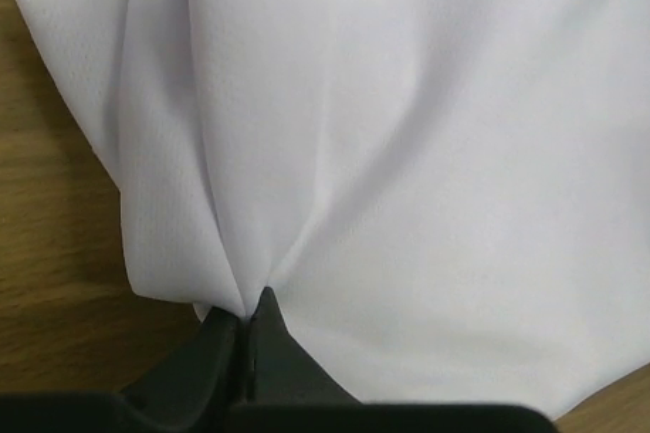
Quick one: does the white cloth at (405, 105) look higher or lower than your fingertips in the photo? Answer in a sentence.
The white cloth at (405, 105) is higher in the photo.
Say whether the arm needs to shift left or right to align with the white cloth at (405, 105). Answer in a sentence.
That's right.
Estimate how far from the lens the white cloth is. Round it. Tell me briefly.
15 cm, roughly.
